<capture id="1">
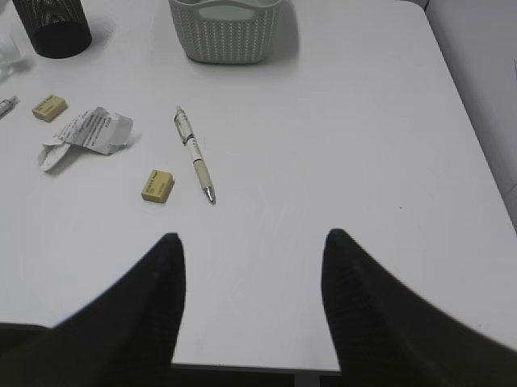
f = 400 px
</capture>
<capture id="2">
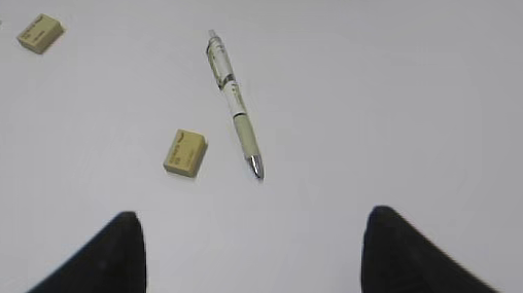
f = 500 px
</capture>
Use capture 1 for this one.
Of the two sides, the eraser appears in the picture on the left.
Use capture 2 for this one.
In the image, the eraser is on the left.
